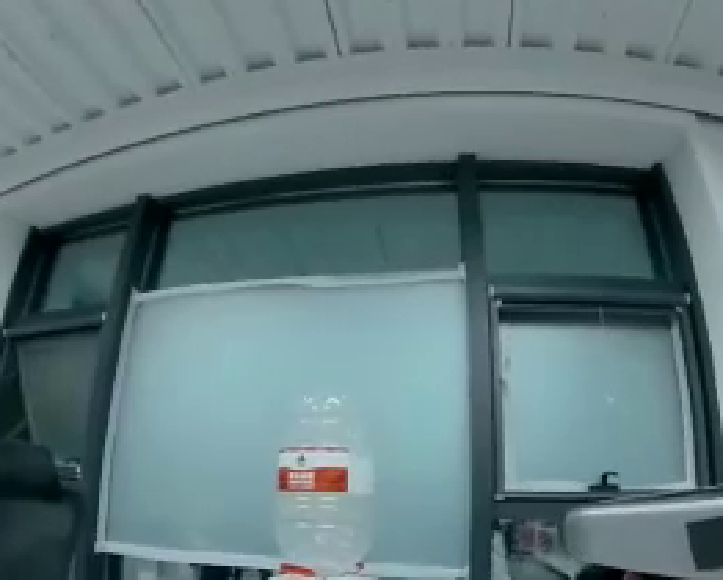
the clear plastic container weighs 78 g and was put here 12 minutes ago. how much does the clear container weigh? 78 g
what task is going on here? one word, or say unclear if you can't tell unclear
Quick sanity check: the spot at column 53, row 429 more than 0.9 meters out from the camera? Yes.
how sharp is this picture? a bit blurry and soft
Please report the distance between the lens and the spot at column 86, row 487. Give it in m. Approximately 1.49 meters.
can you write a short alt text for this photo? a clear plastic bottle with a red and white label in front of frosted windows with dark frames.
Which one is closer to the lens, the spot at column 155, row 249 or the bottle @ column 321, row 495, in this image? The bottle @ column 321, row 495.
